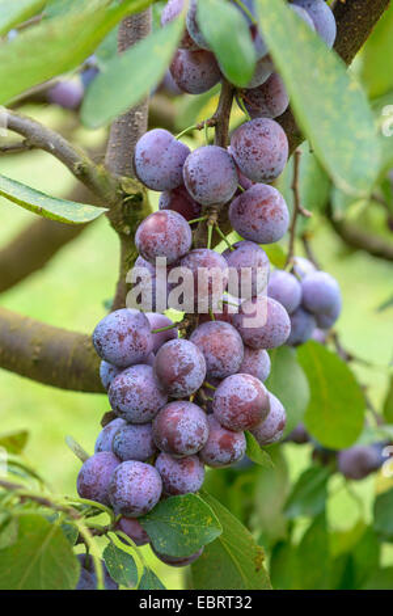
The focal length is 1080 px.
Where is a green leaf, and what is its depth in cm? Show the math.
Pixel: (130, 76)
Endpoints: (84, 122), (182, 24)
Span in the image = sqrt((182 - 84)^2 + (122 - 24)^2) = 139 px
Actual span ≈ 5.2 cm
Distance from the camera = focal length * actual span / span in the image = 1080 * 5.2 / 139 = 40.4 cm
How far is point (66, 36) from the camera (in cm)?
42.7
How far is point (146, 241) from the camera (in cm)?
53.5
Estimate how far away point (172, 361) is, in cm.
52.8
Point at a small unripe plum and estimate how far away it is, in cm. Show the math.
Pixel: (260, 150)
Endpoints: (254, 119), (266, 181)
Span in the image = sqrt((266 - 254)^2 + (181 - 119)^2) = 63 px
Actual span ≈ 3.1 cm
Distance from the camera = focal length * actual span / span in the image = 1080 * 3.1 / 63 = 53.1 cm
